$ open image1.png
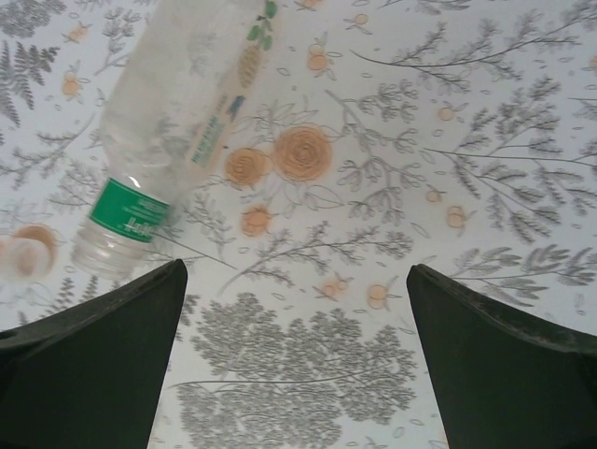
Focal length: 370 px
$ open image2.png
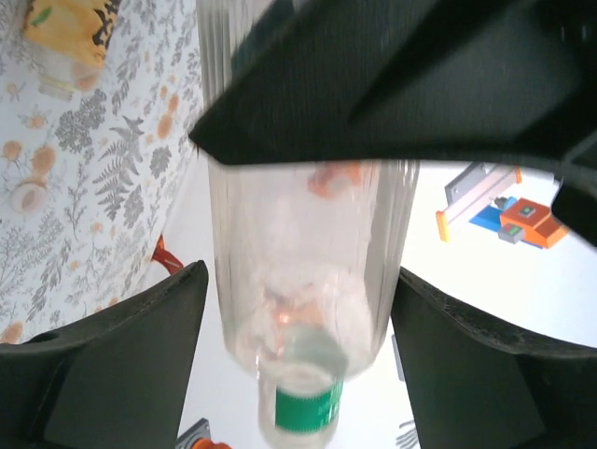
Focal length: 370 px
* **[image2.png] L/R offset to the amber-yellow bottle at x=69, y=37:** 195 mm left
